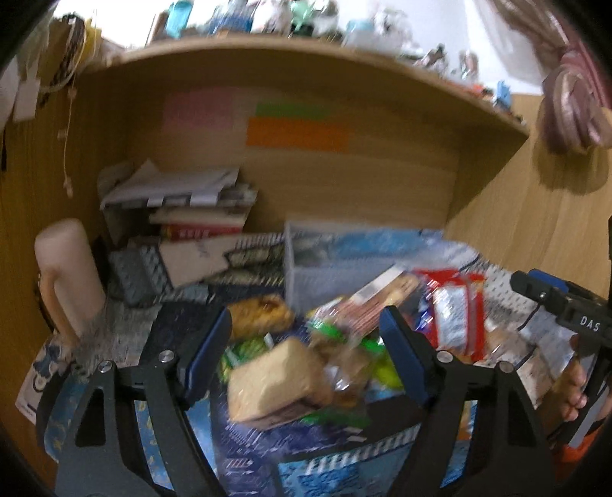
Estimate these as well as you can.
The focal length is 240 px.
### For the point at x=273, y=117 and the point at x=333, y=436, which is farther from the camera?
1. the point at x=333, y=436
2. the point at x=273, y=117
2

### Tell me the distance from the viewpoint to the point at x=147, y=286.
1. 279 millimeters
2. 159 millimeters
1

### Which is farther away in this picture, the point at x=259, y=432 or the point at x=122, y=343?
1. the point at x=259, y=432
2. the point at x=122, y=343
2

